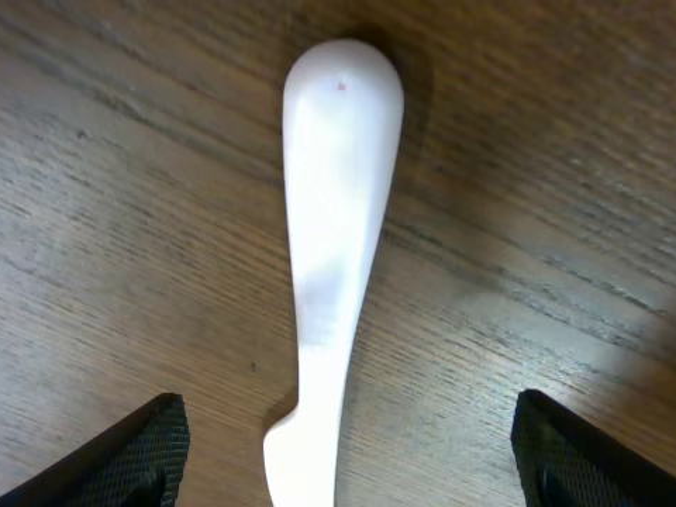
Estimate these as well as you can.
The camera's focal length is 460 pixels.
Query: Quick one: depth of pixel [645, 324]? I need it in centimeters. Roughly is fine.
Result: Approx. 11 centimeters.
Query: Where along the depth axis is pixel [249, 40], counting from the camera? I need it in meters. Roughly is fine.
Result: Approx. 0.09 meters.
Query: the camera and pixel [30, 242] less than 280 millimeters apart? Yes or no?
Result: Yes.
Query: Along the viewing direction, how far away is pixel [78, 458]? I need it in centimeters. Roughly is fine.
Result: Approx. 7 centimeters.
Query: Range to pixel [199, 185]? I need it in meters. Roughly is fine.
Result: Approx. 0.10 meters.
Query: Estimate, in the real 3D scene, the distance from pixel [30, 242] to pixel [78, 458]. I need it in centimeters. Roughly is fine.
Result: Approx. 7 centimeters.
